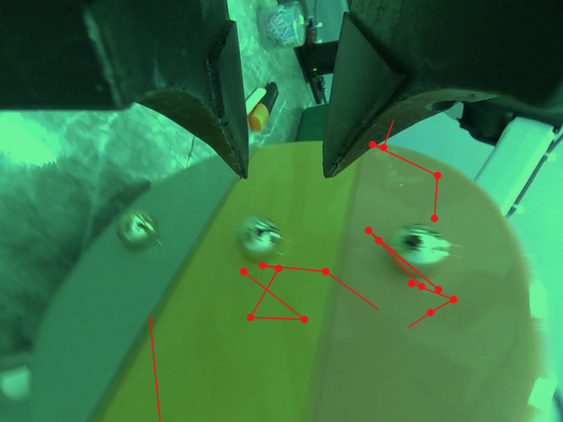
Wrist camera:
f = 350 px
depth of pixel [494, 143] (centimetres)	52.6
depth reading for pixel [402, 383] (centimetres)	11.7
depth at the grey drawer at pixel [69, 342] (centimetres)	16.5
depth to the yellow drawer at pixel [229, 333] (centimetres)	14.6
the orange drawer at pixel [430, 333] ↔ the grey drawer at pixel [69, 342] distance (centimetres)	16.2
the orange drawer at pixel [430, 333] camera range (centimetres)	12.7
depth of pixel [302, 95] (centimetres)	69.6
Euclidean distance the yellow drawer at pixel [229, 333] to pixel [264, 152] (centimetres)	14.0
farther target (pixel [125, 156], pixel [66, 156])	pixel [125, 156]
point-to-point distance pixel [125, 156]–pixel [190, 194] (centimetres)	7.8
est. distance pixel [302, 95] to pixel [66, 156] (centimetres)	54.9
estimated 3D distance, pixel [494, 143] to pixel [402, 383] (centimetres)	52.9
